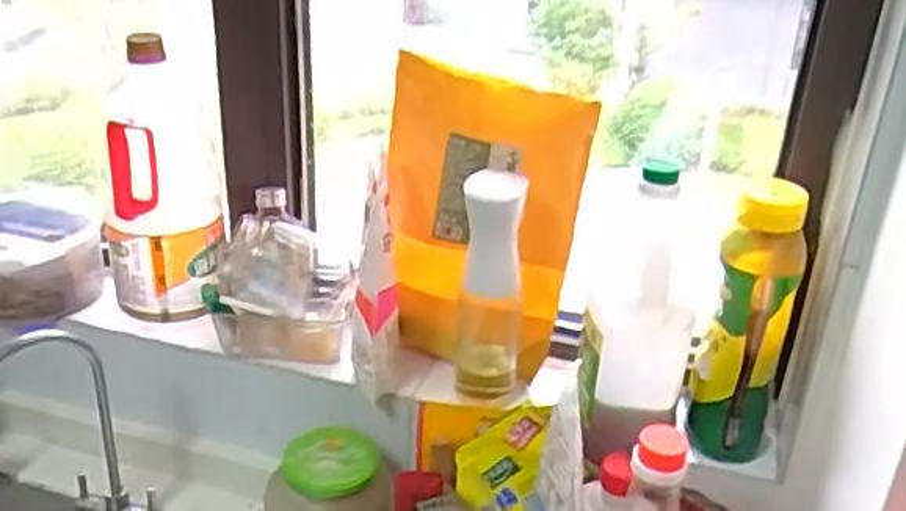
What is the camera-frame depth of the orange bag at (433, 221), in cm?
82.4
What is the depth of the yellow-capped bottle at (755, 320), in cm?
75.1
